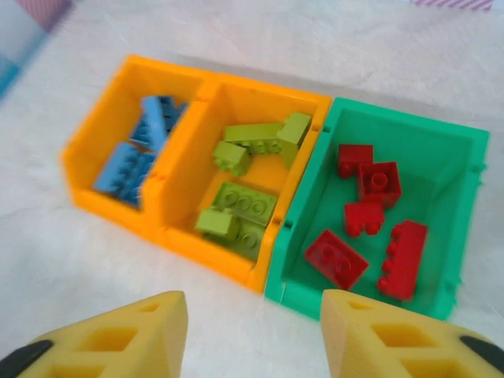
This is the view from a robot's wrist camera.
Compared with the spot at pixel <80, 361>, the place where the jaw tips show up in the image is higher.
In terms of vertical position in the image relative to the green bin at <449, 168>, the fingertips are further down.
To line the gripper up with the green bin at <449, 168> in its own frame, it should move 0.172 m right and 0.028 m down.
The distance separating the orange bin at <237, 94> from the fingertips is 0.257 m.
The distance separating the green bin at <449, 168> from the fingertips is 0.250 m.
